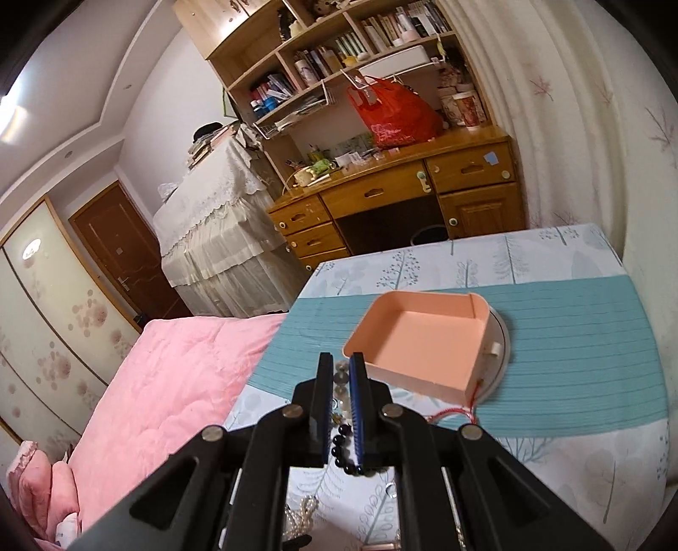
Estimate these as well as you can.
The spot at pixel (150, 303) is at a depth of 2671 mm.
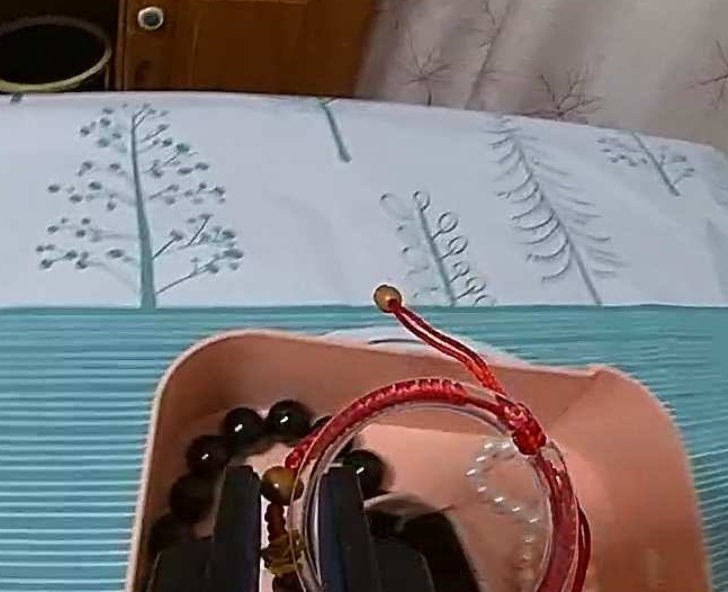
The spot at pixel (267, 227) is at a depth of 298 mm.
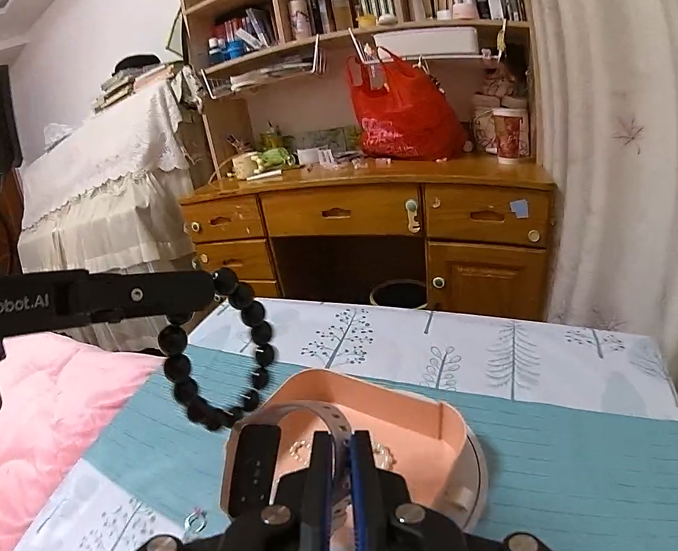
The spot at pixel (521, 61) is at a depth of 995 mm.
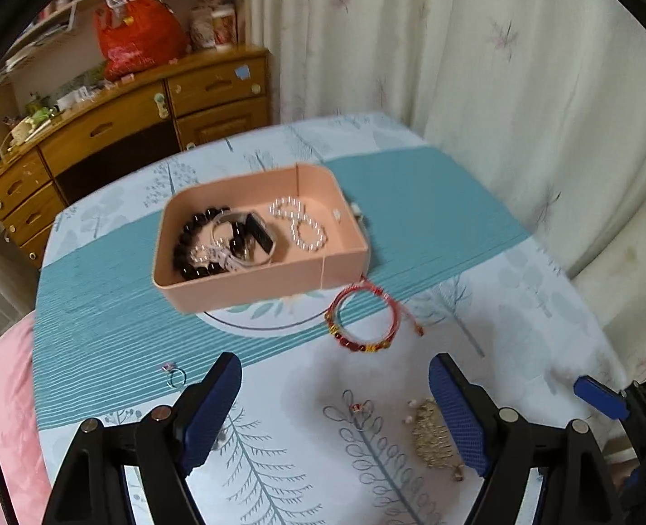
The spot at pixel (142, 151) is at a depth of 759 mm.
